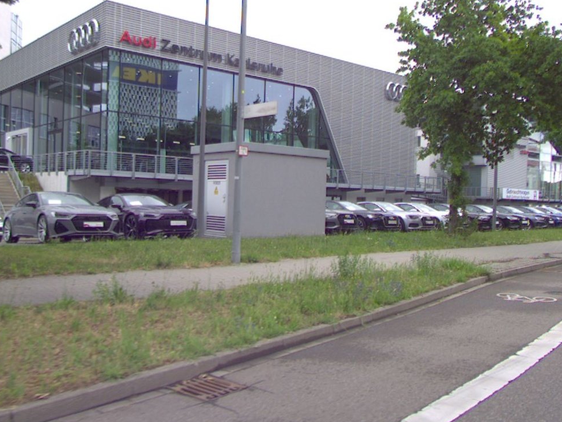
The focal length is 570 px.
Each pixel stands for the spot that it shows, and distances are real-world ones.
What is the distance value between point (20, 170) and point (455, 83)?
25.5 metres

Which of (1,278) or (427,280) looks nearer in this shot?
(1,278)

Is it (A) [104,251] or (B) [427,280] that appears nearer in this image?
(B) [427,280]

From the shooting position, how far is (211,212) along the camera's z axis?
57.3ft

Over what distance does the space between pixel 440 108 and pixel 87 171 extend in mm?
17786

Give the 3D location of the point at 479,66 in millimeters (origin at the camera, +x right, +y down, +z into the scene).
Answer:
(5841, -4141, 17762)

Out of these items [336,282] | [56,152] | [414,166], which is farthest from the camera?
[414,166]

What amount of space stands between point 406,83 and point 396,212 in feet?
16.2

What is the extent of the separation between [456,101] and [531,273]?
21.9ft

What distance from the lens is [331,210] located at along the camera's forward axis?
65.6 ft

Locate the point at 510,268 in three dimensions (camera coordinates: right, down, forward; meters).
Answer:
(4.88, 1.19, 12.95)

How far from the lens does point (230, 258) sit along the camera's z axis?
11.6m

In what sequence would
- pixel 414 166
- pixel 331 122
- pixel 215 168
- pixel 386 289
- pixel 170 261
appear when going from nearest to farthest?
pixel 386 289 < pixel 170 261 < pixel 215 168 < pixel 331 122 < pixel 414 166

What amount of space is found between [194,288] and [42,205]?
7611 millimetres

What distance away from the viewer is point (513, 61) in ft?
61.2

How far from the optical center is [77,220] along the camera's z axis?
13.5 m

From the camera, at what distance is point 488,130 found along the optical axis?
865 inches

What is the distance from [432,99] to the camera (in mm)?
18392

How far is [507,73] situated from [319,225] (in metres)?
7.26

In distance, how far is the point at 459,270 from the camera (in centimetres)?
1120

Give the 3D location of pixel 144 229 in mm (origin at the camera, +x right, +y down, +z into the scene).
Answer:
(-3659, 494, 14975)

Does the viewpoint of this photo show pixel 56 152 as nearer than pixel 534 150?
Yes

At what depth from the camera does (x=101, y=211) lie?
14052 mm
